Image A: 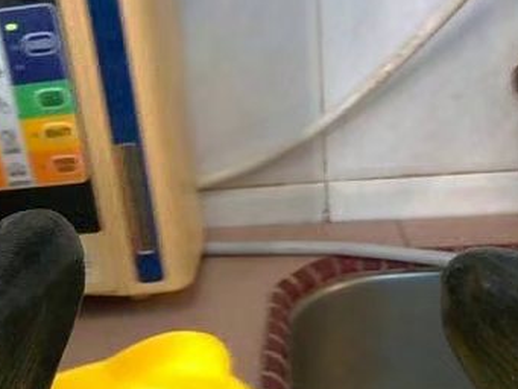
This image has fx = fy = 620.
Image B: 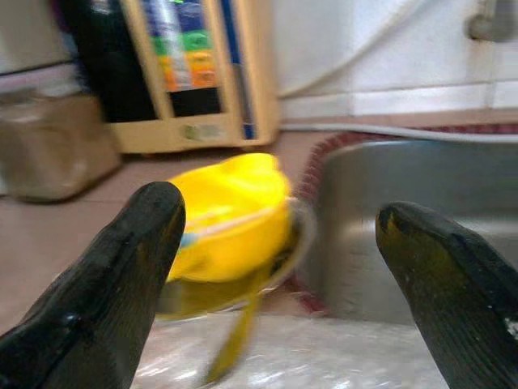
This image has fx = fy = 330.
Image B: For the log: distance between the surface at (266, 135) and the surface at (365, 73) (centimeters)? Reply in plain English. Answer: ~20.4 cm
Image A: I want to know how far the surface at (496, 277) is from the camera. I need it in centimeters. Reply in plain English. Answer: 9.1 cm or so.
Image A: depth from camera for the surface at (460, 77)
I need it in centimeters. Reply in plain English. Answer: About 49.8 cm from the camera.
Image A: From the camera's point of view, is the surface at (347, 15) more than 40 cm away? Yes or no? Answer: Yes
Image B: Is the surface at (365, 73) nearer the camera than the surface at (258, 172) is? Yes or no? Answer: No
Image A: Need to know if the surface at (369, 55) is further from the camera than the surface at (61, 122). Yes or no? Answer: Yes
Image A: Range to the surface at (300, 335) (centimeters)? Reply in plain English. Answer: The depth is 41.1 cm.
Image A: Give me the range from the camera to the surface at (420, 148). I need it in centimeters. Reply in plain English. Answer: It's roughly 51.7 cm from the lens.
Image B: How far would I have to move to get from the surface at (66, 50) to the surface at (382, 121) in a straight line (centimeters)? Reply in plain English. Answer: It comes to 43.6 cm.
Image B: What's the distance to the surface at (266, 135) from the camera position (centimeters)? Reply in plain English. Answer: That's 40.7 cm.
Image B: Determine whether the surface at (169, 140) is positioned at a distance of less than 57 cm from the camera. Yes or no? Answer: Yes
